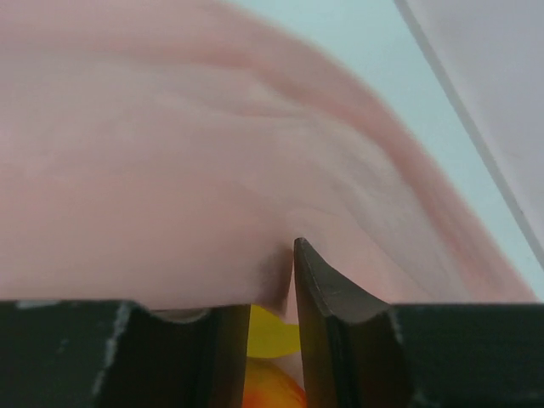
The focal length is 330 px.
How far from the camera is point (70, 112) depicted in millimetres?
245

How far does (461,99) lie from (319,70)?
0.150m

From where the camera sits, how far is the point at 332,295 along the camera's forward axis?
3.29 inches

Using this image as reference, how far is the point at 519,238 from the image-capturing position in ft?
1.168

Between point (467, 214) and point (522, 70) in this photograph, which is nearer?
point (522, 70)

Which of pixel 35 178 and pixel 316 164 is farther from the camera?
pixel 316 164

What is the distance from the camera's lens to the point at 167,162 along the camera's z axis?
0.849 feet

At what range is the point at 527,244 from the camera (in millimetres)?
360

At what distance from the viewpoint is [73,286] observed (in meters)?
0.223

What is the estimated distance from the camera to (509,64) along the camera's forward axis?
0.292 metres

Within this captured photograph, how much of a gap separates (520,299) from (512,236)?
65 mm

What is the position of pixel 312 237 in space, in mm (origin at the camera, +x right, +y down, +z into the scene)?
(32, 28, 297)

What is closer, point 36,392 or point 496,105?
point 36,392

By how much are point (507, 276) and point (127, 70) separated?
1.450ft

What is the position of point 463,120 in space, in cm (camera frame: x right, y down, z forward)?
(19.3, -8.9, 33.9)

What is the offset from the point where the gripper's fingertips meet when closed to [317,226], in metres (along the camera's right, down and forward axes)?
(0.039, 0.002, 0.155)

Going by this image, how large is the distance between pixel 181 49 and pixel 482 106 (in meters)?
0.297

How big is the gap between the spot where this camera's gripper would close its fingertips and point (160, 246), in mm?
125

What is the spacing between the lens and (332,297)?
8.2 cm

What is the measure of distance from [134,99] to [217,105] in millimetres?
67

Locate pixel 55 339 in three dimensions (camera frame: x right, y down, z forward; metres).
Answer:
(-0.022, 0.013, 0.032)

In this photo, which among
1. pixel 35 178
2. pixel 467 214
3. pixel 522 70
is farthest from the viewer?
pixel 467 214

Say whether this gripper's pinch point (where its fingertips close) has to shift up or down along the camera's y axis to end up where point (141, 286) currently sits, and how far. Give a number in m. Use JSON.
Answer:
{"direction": "down", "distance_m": 0.039}

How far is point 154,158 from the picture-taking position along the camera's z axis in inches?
10.07

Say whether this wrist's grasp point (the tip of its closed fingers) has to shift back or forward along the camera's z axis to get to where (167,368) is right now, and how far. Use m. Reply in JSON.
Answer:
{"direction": "back", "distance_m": 0.109}

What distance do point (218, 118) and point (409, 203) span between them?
0.221 metres

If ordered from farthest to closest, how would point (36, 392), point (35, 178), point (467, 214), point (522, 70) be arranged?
point (467, 214) > point (522, 70) > point (35, 178) > point (36, 392)
